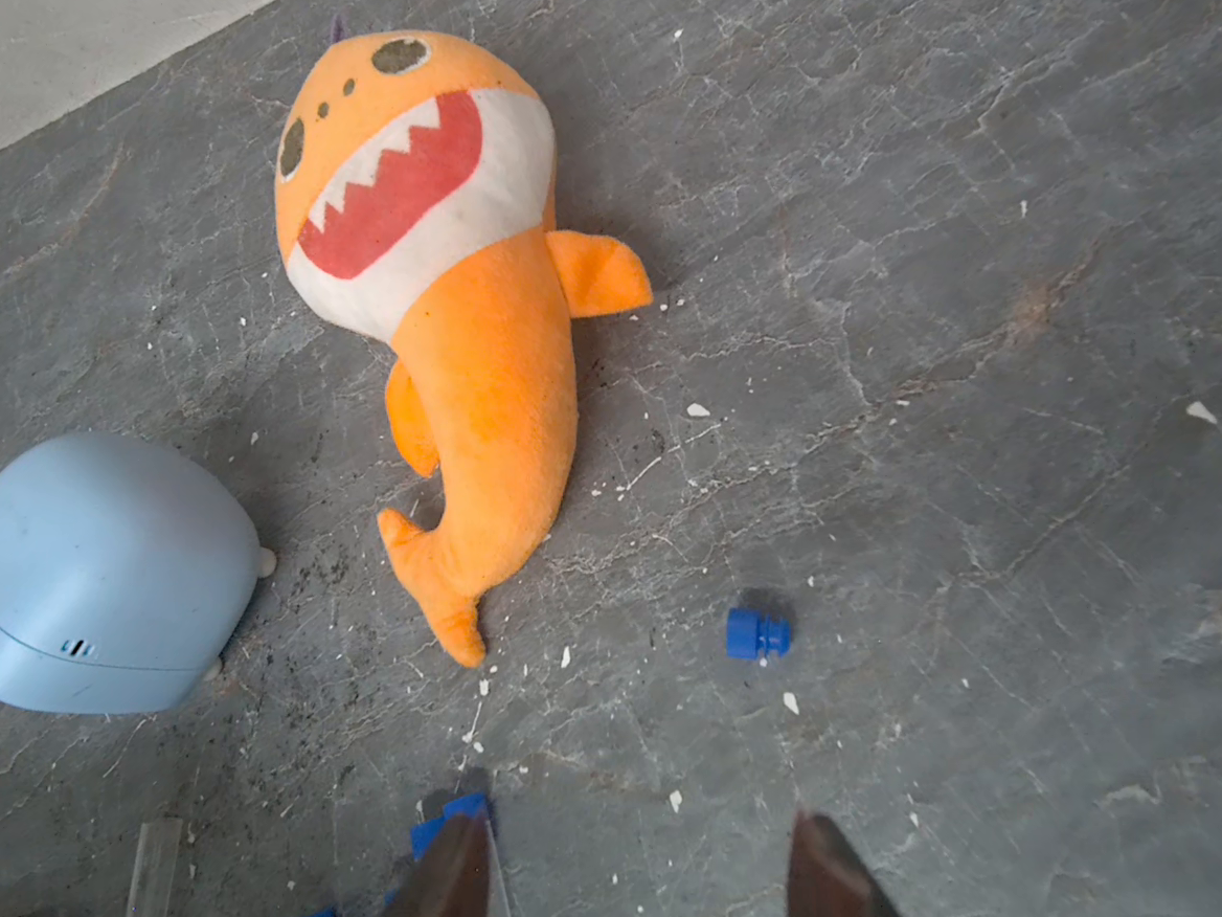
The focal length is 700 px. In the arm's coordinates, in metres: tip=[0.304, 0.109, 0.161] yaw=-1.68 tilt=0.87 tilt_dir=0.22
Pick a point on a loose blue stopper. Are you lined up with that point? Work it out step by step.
Loose blue stopper: at (755, 631)
Spot straight below the gripper: (810, 771)
Gap right in the picture ≈ -0.013 m
Gap up in the picture ≈ 0.040 m
Picture right, in the arm's axes = (cos(yaw), sin(yaw)) = (cos(-1.68), sin(-1.68)) = (-0.109, -0.994)
Picture up, in the arm's axes = (-sin(yaw), cos(yaw)) = (0.994, -0.109)
Move = gap right × picture right + gap up × picture up = -0.013 × (-0.109, -0.994) + 0.040 × (0.994, -0.109) = (0.041, 0.009) m
Target = tip + move = (0.304, 0.109) + (0.041, 0.009) = (0.345, 0.118) m
Length of the move = √(0.041² + 0.009²) = 0.042 m
Lined up (within 0.02 m)? 0.042 ≥ 0.02, so no
